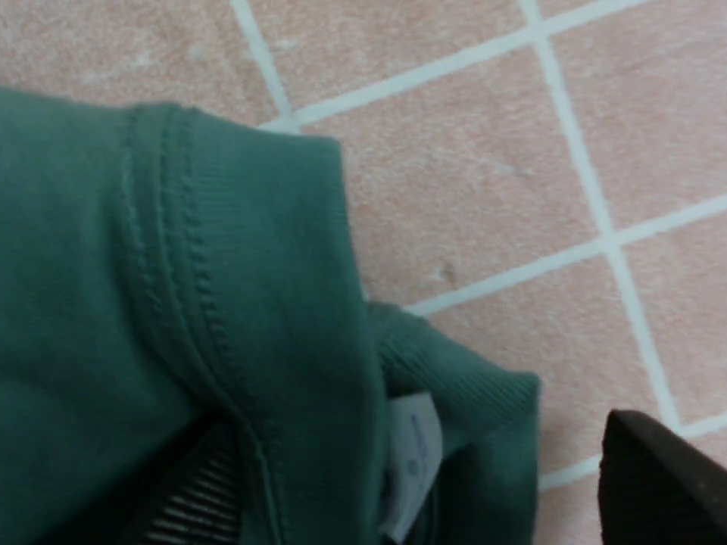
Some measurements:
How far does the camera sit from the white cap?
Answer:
Not found
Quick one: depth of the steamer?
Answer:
Not in the image
